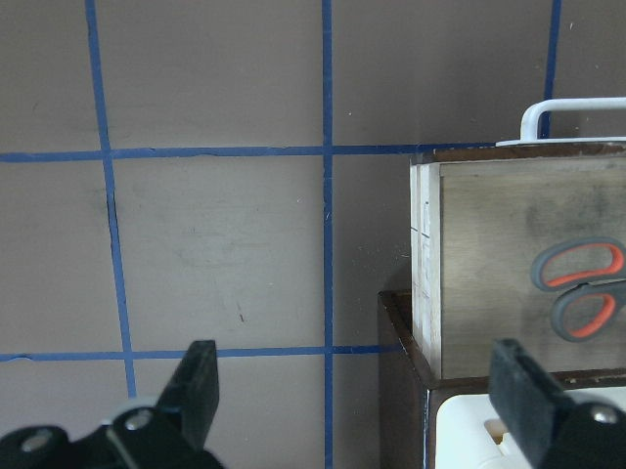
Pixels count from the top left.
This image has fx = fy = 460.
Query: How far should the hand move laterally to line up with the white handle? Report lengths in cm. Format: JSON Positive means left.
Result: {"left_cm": -14.3}
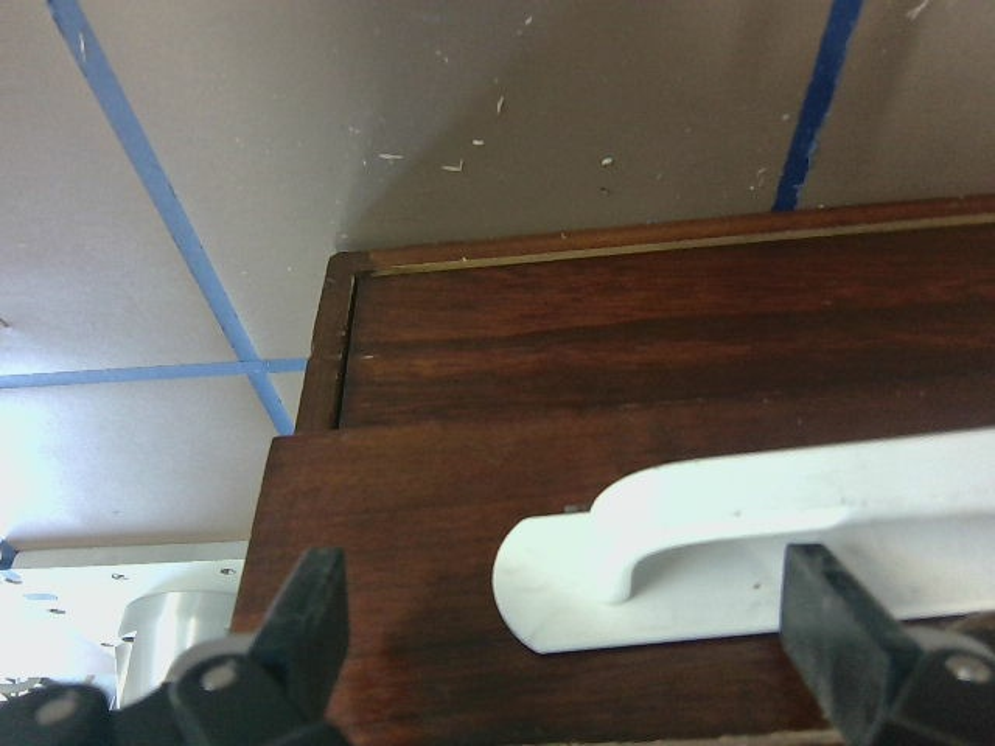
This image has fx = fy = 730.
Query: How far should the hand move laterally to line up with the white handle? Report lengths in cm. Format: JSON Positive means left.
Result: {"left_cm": -4.4}
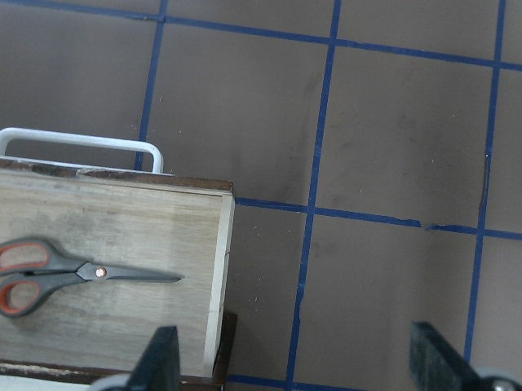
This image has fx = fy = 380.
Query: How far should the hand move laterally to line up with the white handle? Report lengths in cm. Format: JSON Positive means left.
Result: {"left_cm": 26.2}
